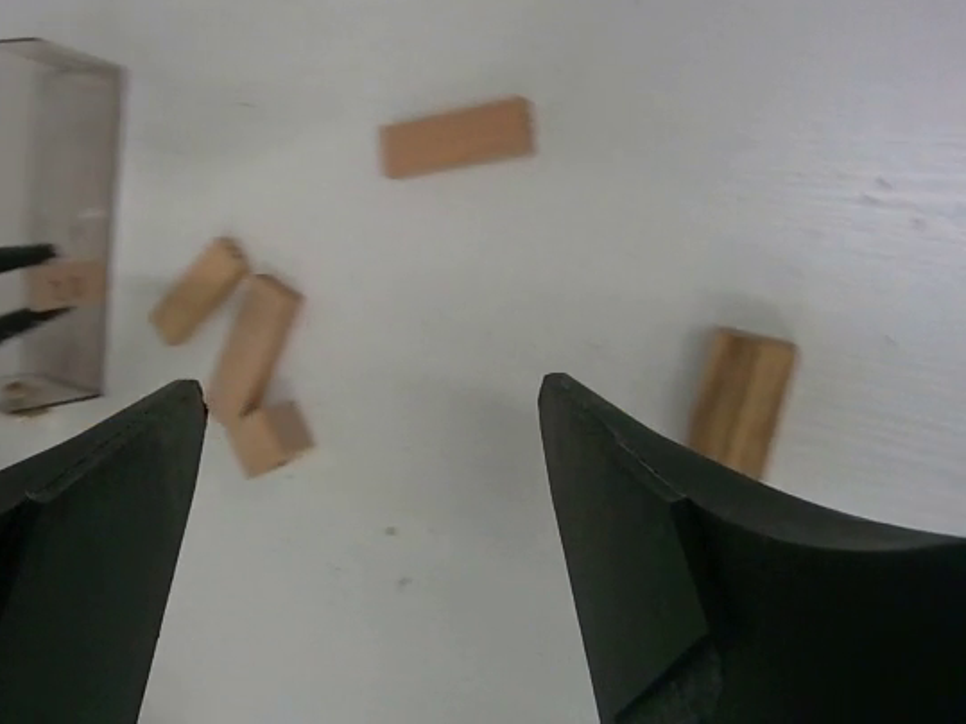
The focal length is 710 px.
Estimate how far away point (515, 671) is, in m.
0.340
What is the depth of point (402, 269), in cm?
36.2
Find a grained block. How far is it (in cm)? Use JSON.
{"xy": [748, 370], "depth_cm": 25.9}
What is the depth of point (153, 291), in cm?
45.0
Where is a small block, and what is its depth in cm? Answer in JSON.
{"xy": [483, 133], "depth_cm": 32.3}
